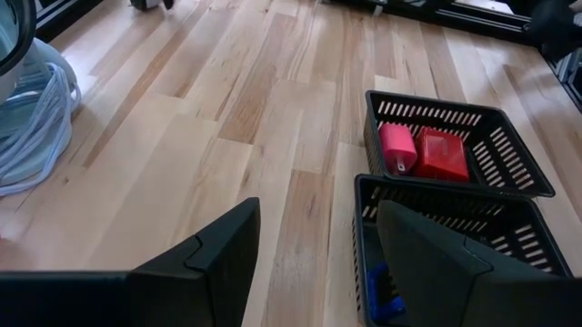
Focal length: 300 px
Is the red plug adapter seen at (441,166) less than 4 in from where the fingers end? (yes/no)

No

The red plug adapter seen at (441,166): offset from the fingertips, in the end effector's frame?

5.4 in right, 1.8 in down, 7.0 in forward

